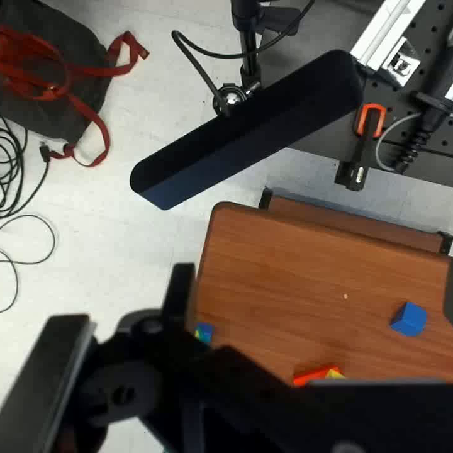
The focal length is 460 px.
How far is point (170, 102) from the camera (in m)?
1.280
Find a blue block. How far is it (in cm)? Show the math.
Position in the image: (408, 323)
Edges: (402, 334), (417, 305)
Size in pixels = sqrt((417 - 402)**2 + (334 - 305)**2) = 33 px
True size ~ 4.1 cm
Depth = focal length * true size / size in pixels = 460 * 4.1 / 33 = 57.2 cm
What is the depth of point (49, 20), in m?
1.138
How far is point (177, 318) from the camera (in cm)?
12.1
